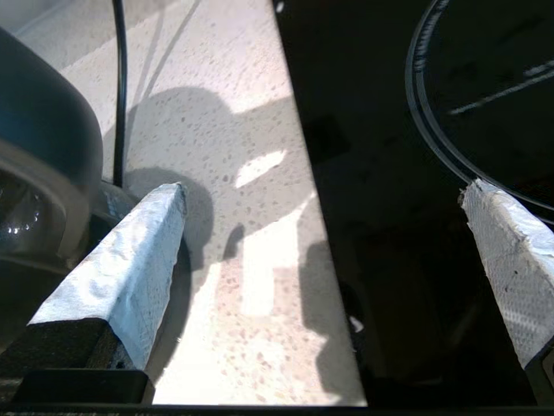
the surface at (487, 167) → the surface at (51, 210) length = 20.4 centimeters
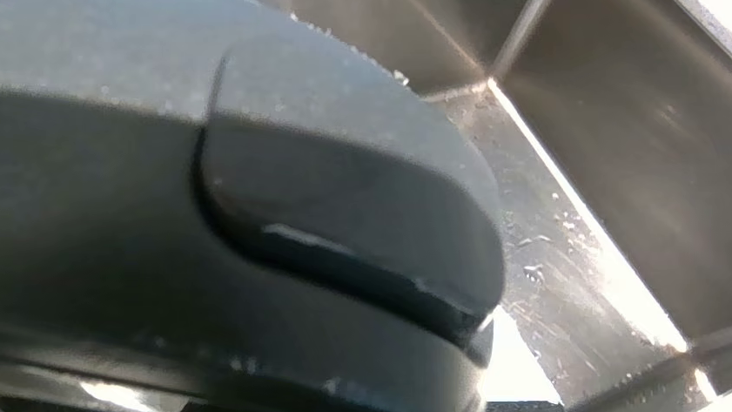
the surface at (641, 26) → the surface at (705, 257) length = 21.9 centimeters
